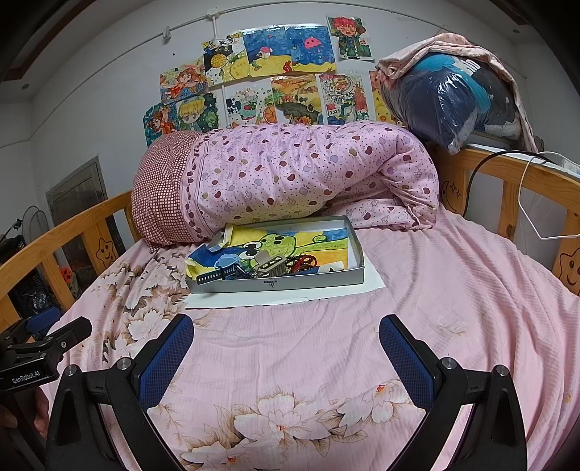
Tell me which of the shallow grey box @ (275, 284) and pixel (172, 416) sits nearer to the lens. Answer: pixel (172, 416)
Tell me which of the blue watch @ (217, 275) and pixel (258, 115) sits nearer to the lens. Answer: blue watch @ (217, 275)
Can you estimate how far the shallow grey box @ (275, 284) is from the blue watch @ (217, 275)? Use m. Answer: 0.110
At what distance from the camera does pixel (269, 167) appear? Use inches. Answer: 20.8
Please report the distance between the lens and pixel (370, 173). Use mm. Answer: 503
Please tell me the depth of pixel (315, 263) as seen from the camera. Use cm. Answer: 45.5
